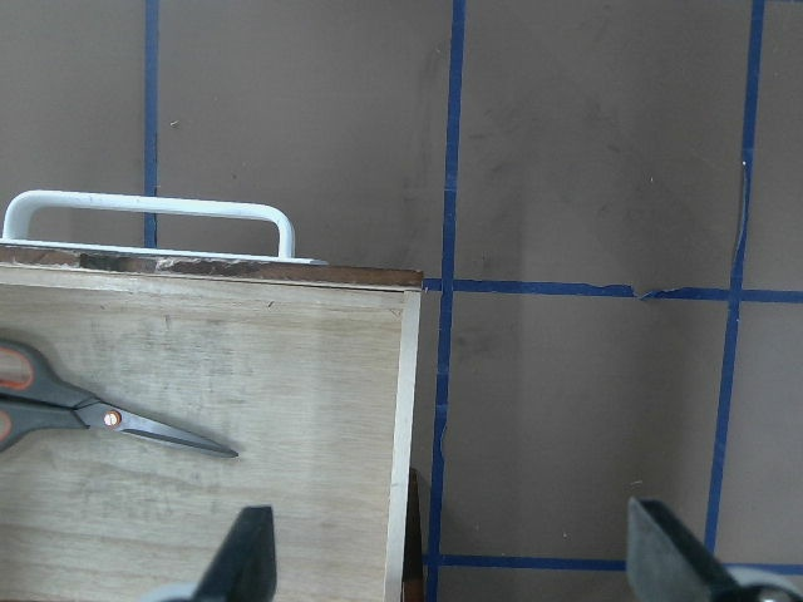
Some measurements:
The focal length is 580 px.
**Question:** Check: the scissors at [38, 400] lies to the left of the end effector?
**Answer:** Yes

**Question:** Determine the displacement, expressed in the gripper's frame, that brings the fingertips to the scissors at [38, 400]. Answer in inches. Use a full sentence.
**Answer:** It's 9.4 in to the left, 0.9 in down and 7.7 in forward.

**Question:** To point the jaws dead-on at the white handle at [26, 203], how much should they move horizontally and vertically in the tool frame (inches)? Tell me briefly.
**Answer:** You'd move 9.0 in to the left and 3.8 in up.

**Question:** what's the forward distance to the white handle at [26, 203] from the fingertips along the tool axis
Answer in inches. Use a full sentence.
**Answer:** Moving straight along its axis, the tool tip reaches the level of the white handle at [26, 203] after 7.1 in.

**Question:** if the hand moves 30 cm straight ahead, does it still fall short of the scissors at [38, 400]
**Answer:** No

